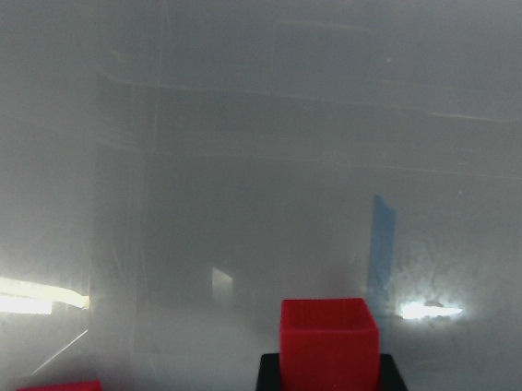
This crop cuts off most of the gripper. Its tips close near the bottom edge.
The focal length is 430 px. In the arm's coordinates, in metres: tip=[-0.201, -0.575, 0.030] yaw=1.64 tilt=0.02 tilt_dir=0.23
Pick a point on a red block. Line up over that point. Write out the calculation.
Red block: pixel (328, 359)
Spot straight below the gripper: (330, 376)
Error right in the image: about -0.002 m
Error up in the image: about 0.015 m
Image right, in the arm's axes = (cos(yaw), sin(yaw)) = (cos(1.64), sin(1.64)) = (-0.069, 0.998)
Image up, in the arm's axes = (-sin(yaw), cos(yaw)) = (-0.998, -0.069)
Move = error right * image right + error up * image up = -0.002 * (-0.069, 0.998) + 0.015 * (-0.998, -0.069) = (-0.015, -0.003) m
Goal = tip + move = (-0.201, -0.575) + (-0.015, -0.003) = (-0.216, -0.578) m
Distance to move = sqrt((-0.015)^2 + (-0.003)^2) = 0.015 m
Lined up already (within 0.02 m)? 0.015 < 0.02, so yes
